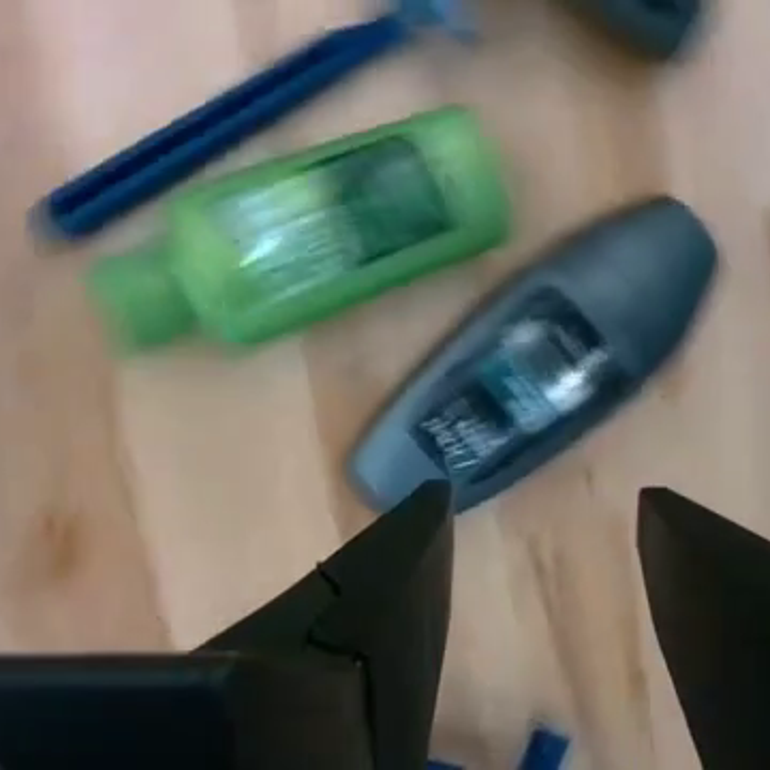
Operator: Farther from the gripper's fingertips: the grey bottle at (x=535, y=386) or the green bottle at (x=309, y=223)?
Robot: The green bottle.
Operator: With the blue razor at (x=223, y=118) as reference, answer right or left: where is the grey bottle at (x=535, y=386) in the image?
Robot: Right.
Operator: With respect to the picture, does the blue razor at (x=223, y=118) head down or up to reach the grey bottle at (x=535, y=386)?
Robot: Down.
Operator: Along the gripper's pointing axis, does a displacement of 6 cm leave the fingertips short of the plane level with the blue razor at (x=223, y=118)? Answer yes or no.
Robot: Yes.
